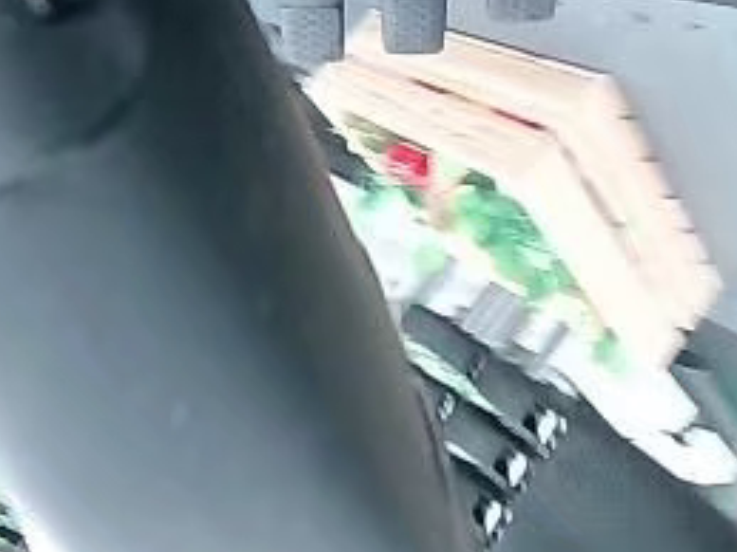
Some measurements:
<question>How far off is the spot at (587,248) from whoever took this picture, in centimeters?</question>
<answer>85.7cm</answer>
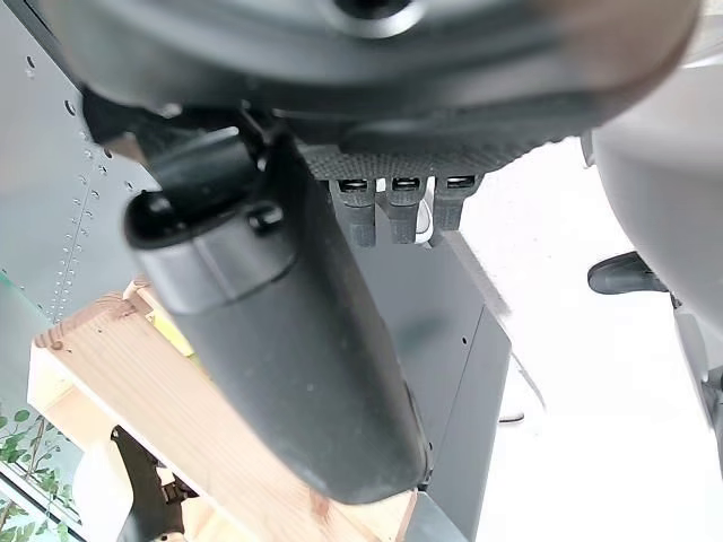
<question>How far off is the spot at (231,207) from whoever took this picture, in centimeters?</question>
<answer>5.7cm</answer>
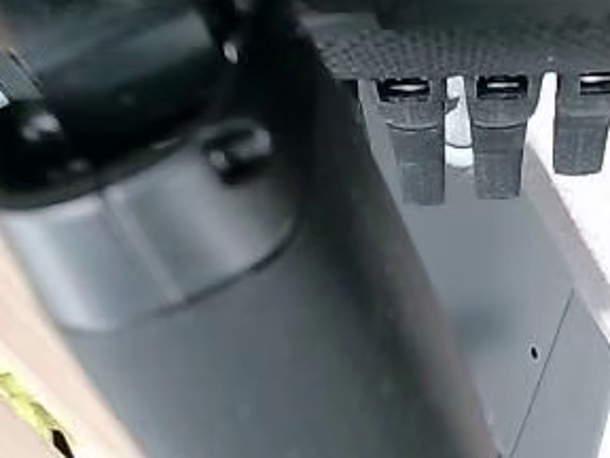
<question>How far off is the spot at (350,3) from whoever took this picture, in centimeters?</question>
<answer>6.6cm</answer>
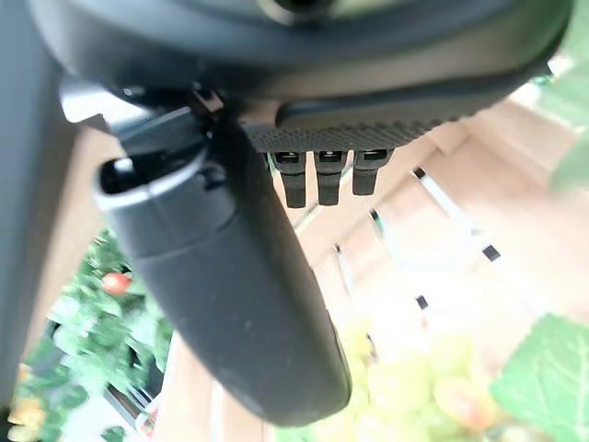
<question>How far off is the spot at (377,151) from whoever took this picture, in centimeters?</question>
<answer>11.5cm</answer>
